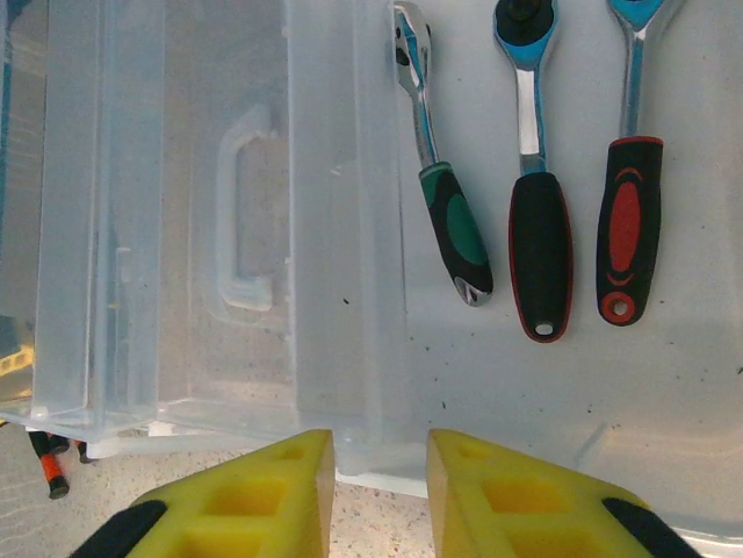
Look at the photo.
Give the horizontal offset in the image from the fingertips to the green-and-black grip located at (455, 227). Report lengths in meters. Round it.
right 0.03
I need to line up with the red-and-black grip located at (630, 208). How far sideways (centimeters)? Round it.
right 9
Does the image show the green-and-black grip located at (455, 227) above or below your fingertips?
above
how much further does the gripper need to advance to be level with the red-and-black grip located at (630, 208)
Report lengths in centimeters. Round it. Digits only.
9
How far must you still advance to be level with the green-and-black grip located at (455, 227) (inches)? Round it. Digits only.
5
